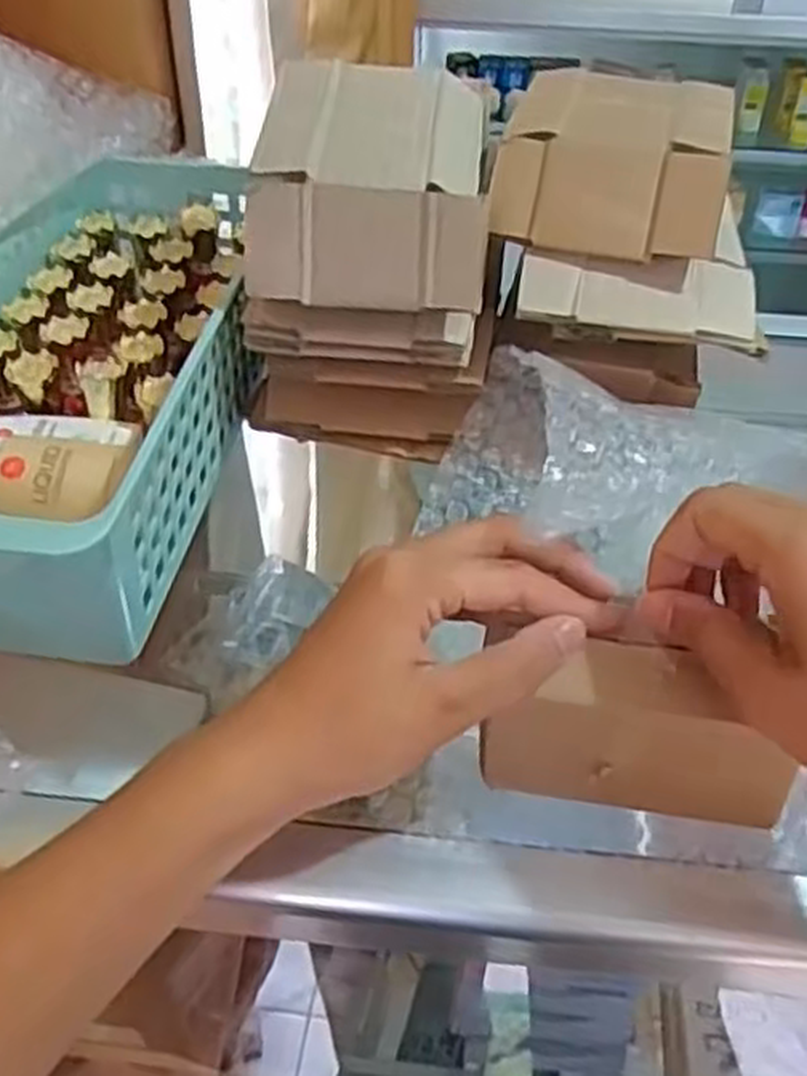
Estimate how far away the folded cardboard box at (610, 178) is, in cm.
45.0
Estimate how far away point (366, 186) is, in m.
0.410
